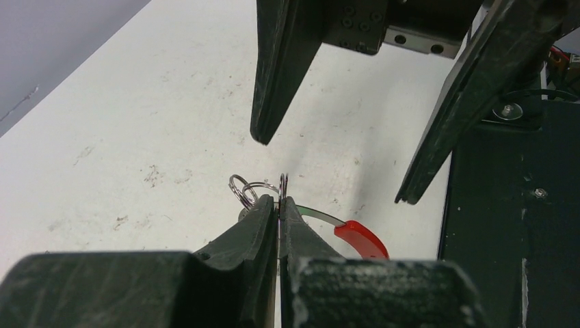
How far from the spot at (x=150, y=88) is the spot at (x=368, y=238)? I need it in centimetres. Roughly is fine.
48 centimetres
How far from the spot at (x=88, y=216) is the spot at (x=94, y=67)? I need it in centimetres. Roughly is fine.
36 centimetres
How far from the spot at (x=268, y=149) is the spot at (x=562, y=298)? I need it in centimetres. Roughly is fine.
31 centimetres
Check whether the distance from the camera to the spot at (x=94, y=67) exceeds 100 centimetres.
no
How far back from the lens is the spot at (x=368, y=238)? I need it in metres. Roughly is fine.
0.17 metres
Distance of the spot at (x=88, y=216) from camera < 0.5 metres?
yes
